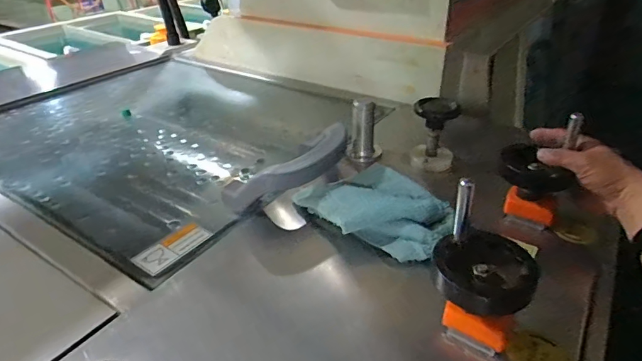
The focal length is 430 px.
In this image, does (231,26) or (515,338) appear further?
(231,26)

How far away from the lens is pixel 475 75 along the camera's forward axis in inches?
41.49

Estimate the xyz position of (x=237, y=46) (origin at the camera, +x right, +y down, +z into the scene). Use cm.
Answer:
(-24.9, -40.3, 129.3)

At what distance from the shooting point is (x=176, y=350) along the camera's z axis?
1.481 ft

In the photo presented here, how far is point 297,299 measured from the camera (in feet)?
1.594

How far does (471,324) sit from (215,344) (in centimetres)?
26.9

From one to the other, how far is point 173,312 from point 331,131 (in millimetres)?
402

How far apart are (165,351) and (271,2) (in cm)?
98.1

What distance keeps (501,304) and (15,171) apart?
84.4cm

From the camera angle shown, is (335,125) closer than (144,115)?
Yes

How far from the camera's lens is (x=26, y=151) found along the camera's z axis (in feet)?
2.845

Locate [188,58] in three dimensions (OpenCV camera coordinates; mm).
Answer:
(-435, -401, 1413)

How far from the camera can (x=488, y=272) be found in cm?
43.1

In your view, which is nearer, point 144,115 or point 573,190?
point 573,190

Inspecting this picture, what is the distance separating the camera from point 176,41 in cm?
160.4

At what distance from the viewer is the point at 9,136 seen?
0.937 metres

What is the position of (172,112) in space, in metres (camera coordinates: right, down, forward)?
(-0.350, -0.159, 1.016)

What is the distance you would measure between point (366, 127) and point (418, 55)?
0.994 feet

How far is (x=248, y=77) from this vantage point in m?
1.248

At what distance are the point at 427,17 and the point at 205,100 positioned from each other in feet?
1.893

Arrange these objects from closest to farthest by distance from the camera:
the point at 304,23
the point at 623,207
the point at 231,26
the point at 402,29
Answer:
the point at 623,207 → the point at 402,29 → the point at 304,23 → the point at 231,26

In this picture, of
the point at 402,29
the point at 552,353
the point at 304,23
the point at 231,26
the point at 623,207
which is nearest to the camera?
the point at 552,353

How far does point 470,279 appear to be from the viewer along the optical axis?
1.384 feet
